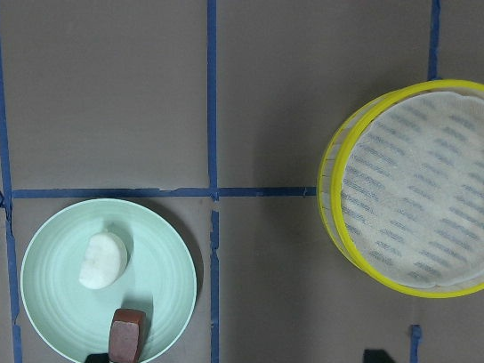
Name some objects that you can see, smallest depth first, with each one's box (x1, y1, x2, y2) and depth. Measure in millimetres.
- white oval object: [79, 232, 127, 289], 445 mm
- yellow rimmed round container: [317, 80, 484, 298], 451 mm

